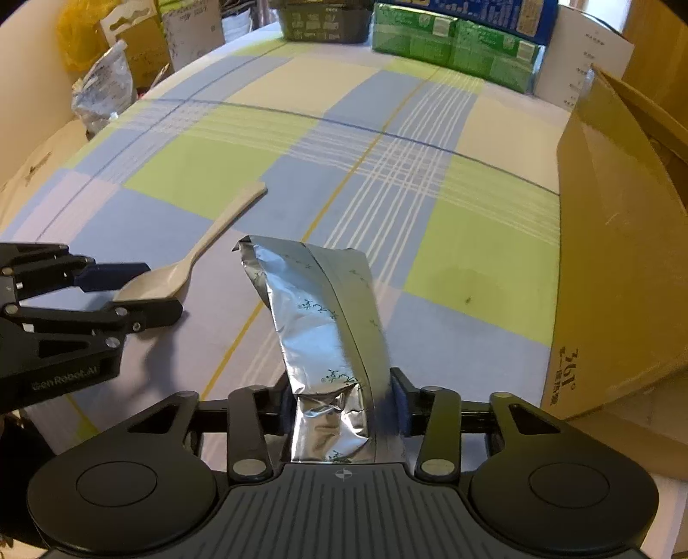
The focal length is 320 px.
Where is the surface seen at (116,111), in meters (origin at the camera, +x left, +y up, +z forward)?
(0.803, 0.664, 0.793)

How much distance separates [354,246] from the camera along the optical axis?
0.722ft

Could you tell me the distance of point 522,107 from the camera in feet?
1.140

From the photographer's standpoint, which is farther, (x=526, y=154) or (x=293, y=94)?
(x=293, y=94)

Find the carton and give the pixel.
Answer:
[619, 267]

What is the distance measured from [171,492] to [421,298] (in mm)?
178

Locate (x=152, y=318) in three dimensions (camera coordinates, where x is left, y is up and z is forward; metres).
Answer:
(0.111, -0.013, 0.165)

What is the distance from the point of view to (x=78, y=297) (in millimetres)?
198

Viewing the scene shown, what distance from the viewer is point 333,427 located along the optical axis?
9.8 centimetres

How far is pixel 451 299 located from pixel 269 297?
0.126 metres

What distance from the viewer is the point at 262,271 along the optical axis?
0.124 meters

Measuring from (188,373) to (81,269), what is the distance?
96 millimetres

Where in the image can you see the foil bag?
[326,326]

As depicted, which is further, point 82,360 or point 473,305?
point 473,305

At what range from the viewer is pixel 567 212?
0.722 ft

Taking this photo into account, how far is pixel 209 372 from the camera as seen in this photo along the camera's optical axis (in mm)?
173

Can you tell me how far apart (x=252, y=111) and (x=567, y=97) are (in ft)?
1.565

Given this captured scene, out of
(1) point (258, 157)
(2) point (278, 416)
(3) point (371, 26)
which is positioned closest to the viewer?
(2) point (278, 416)

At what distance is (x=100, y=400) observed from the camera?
0.522 feet
